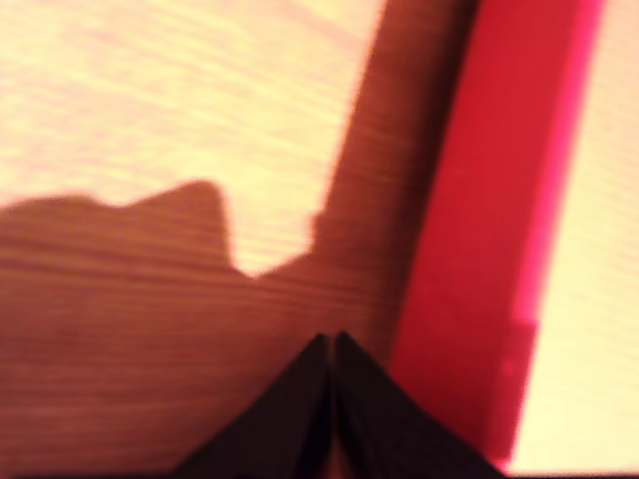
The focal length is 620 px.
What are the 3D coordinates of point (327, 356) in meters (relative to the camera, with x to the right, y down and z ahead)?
(0.002, 0.023, 0.122)

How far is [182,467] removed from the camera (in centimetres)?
8.3

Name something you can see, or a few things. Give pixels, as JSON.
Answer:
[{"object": "lid", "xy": [506, 155]}]

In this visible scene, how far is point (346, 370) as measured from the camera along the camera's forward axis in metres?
0.11

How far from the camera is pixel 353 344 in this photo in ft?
0.41

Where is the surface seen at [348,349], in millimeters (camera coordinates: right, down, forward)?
(6, 21, 121)

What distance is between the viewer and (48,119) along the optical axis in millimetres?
114

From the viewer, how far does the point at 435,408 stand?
0.11 m

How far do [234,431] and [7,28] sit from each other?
80 mm

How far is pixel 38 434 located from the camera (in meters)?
0.12

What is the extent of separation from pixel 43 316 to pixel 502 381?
8.3 cm

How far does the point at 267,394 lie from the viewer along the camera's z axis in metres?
0.10

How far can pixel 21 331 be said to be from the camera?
4.46 inches
